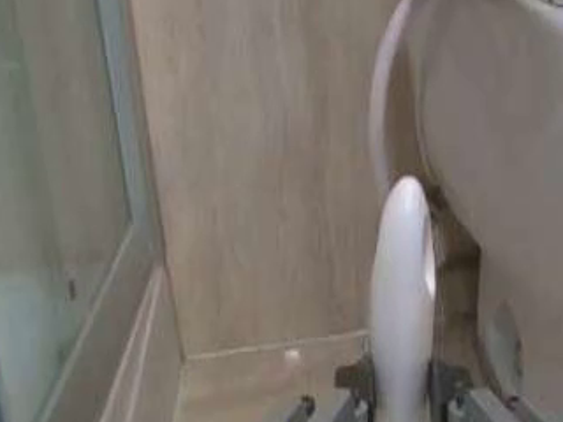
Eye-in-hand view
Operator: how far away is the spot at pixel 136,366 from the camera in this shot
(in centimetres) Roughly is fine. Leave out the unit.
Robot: 71
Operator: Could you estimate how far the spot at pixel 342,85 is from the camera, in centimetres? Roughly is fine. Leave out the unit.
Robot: 77
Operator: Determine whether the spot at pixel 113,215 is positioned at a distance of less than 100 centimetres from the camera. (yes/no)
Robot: yes
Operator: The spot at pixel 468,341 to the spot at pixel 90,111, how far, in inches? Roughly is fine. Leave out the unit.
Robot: 23
